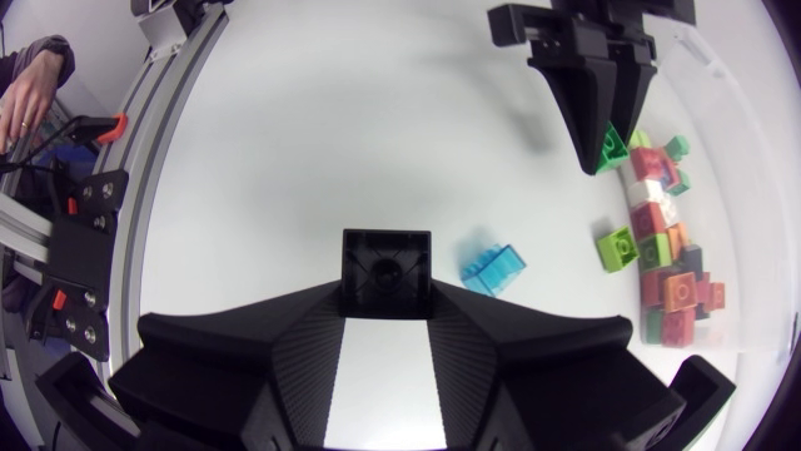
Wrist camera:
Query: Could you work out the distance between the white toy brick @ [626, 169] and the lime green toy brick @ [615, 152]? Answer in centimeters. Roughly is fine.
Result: 12 centimeters
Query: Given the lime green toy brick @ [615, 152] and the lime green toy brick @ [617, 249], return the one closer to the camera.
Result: the lime green toy brick @ [615, 152]
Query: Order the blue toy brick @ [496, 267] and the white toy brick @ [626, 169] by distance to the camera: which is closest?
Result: the blue toy brick
